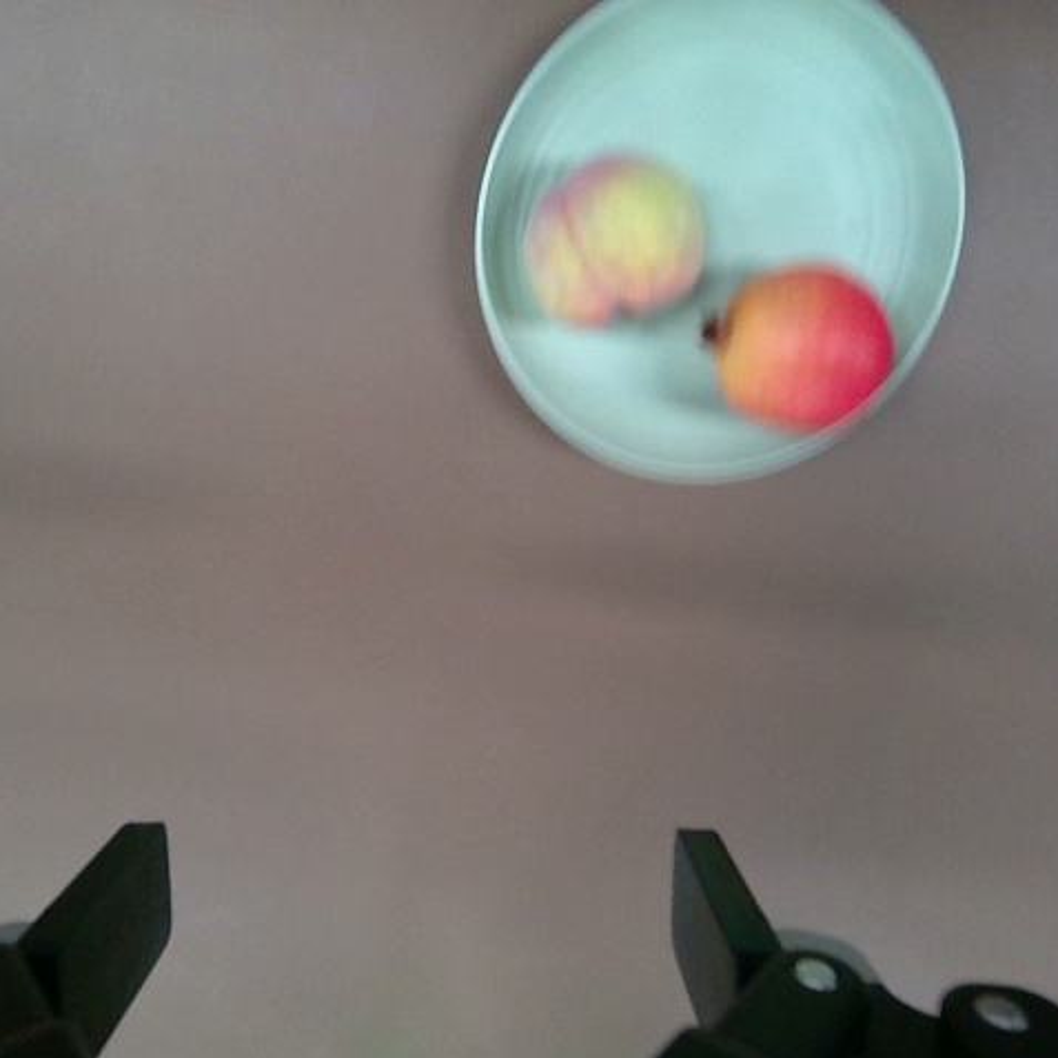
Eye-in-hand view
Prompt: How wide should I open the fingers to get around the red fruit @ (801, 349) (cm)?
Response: 7.3 cm or so.

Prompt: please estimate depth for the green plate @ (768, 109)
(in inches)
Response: Roughly 15.8 in from the viewpoint.

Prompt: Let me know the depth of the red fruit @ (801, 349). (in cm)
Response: 36.6 cm.

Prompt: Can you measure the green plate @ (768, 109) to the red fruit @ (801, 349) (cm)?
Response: Approximately 12.7 cm.

